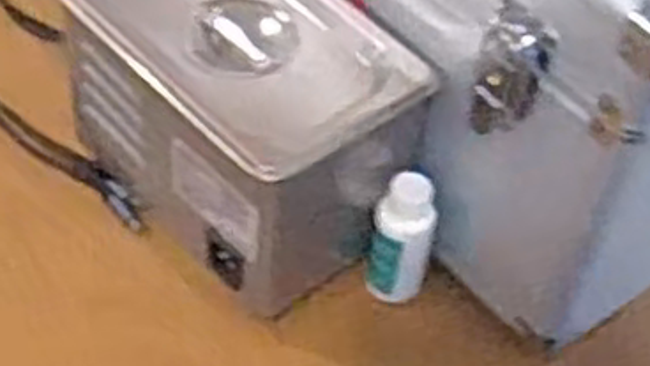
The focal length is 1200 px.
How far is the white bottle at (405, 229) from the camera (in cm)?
60.6
